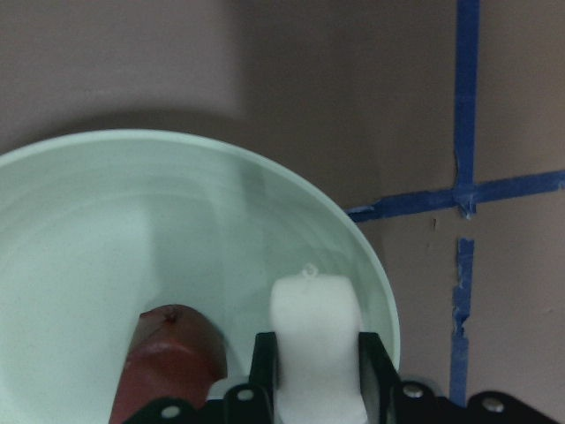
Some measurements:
Question: Is the surface at column 546, row 389 located more distant from the camera compared to the surface at column 498, row 164?
Answer: yes

Question: The surface at column 537, row 306 farther than the surface at column 340, row 132 by?
Answer: 0.047m

Question: Give me the range from the camera to the surface at column 267, row 315.
Answer: 0.182m

Question: In this picture, how far from the camera is the surface at column 110, row 298?
Answer: 0.168m

Question: What is the Euclidean distance between the surface at column 498, row 164 and the surface at column 267, row 315?
Answer: 0.125m

Question: Quick one: depth of the surface at column 382, row 391?
Answer: 0.119m

